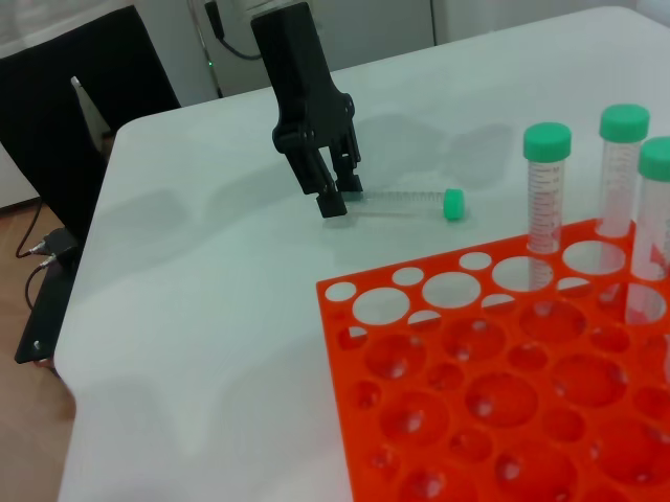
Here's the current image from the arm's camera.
Prompt: Estimate how far from the lens the point at (x=588, y=42) is. (in inches) Round it.
Response: about 27in

Prompt: Distance from camera: which is greater, the point at (x=492, y=85) or the point at (x=172, y=28)?
Response: the point at (x=172, y=28)

Prompt: So how far away from us is the point at (x=567, y=146) in this picture in inches? Round it.
Response: about 11in

Prompt: Estimate depth: the point at (x=104, y=42). (in inches) Round it.
Response: about 52in

Prompt: Let me check the distance from the point at (x=424, y=159) to the point at (x=104, y=42). (in inches) Round it.
Response: about 40in

